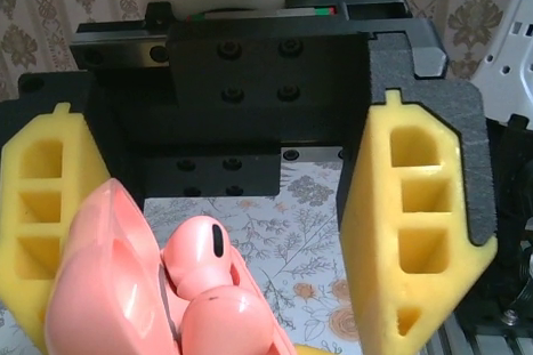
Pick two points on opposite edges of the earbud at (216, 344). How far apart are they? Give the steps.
Real size ≈ 1.5 cm
Edge pixels: (180, 344), (272, 344)
Apparent size = 272 - 180 = 92 px
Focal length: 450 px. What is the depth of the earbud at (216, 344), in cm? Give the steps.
Depth = focal length · real size / apparent size = 450 · 1.5 / 92 = 7.3 cm
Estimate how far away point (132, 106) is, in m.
0.135
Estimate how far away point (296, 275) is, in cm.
44.0
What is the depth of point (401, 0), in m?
0.121
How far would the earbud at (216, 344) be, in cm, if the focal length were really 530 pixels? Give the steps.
Depth = focal length · real size / apparent size = 530 · 1.5 / 92 = 8.6 cm
